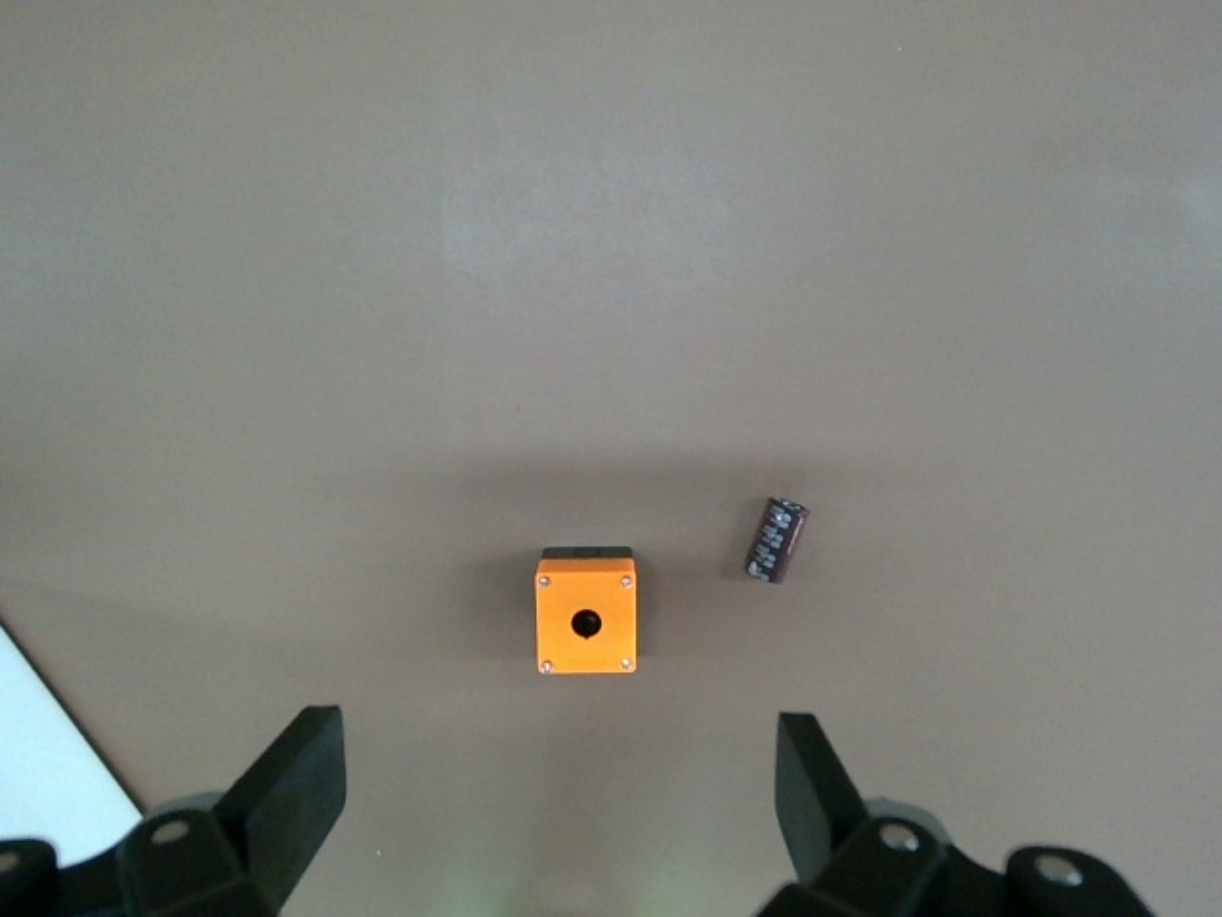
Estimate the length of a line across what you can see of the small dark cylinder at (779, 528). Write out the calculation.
True span ≈ 6.5 cm
Opposite edges: (760, 580), (790, 501)
Span in pixels = √((790 − 760)² + (580 − 501)²) = 85 px
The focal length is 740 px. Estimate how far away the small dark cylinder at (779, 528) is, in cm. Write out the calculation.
Depth = focal length × true span / span in pixels = 740 × 6.5 / 85 = 56.6 cm
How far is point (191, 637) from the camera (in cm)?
59.4
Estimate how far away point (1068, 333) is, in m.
0.560
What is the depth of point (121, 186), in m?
0.526
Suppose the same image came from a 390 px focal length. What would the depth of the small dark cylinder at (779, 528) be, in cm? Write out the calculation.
Depth = focal length × true span / span in pixels = 390 × 6.5 / 85 = 29.8 cm
